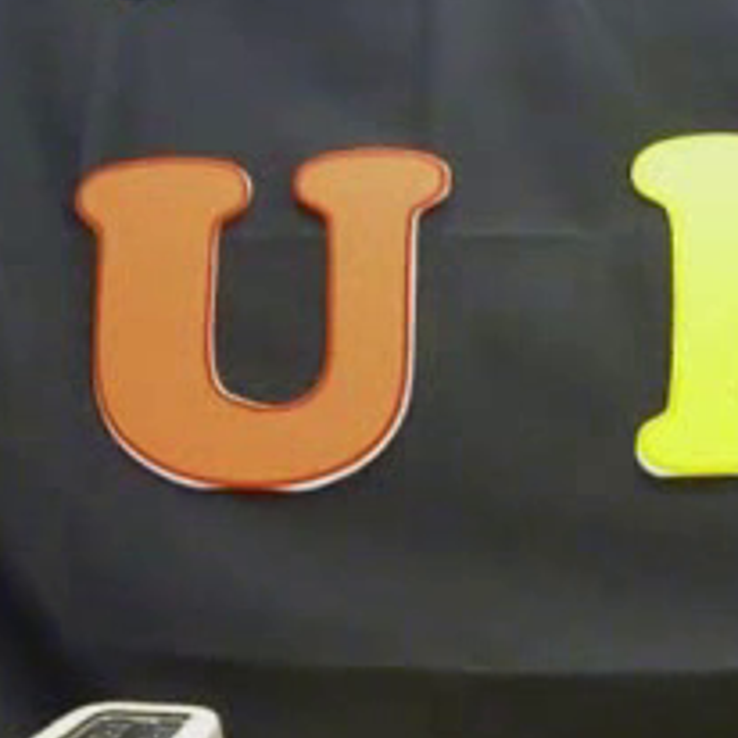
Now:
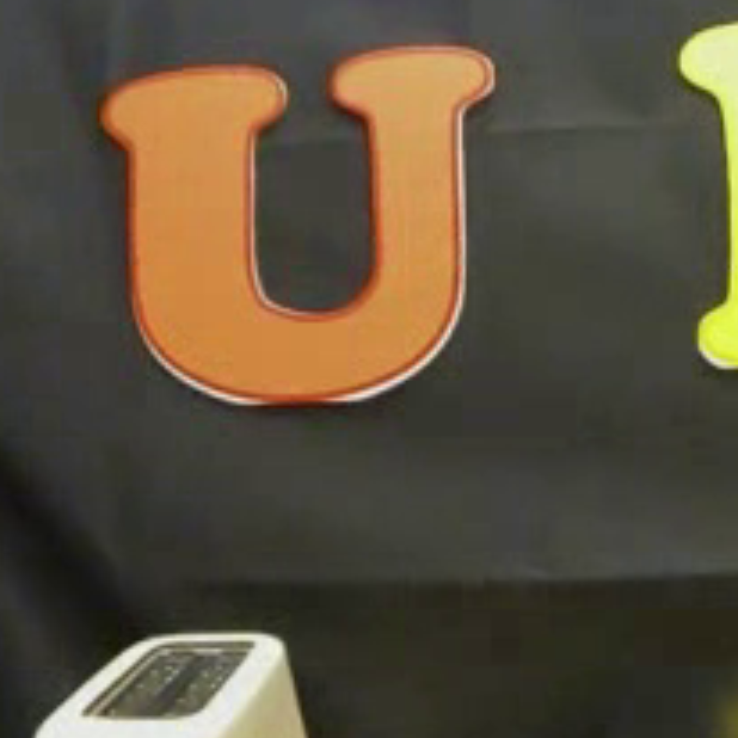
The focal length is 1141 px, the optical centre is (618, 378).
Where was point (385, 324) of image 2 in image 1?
[334, 418]
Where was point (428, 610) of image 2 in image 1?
[360, 695]
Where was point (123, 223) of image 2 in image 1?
[89, 305]
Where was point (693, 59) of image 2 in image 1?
[645, 170]
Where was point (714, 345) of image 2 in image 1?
[652, 453]
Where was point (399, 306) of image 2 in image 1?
[348, 401]
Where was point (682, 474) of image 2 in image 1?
[615, 576]
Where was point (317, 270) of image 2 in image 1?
[271, 362]
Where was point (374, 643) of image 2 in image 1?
[305, 723]
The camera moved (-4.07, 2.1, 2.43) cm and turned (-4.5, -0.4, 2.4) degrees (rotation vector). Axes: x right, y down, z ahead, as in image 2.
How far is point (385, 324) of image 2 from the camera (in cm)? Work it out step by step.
Match in image 1: (334, 418)
Lens distortion: too large to triangulate
Estimated depth ≈ 85.4 cm
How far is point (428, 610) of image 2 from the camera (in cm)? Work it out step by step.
Match in image 1: (360, 695)
Lens distortion: too large to triangulate
Estimated depth ≈ 84.2 cm
